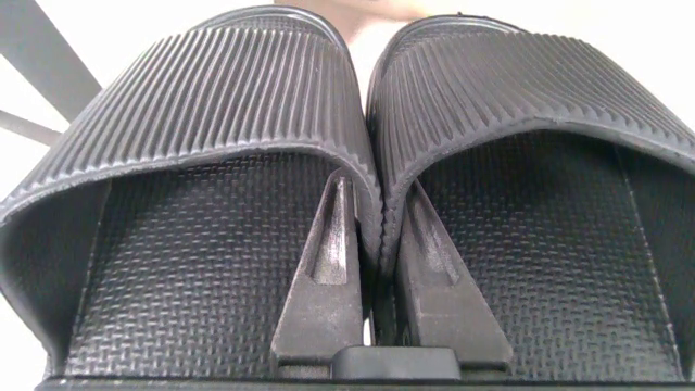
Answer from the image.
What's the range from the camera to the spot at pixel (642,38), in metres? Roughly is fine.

About 0.39 metres

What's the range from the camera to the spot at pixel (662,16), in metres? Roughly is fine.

About 0.37 metres

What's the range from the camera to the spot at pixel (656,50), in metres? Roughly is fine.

About 0.39 metres

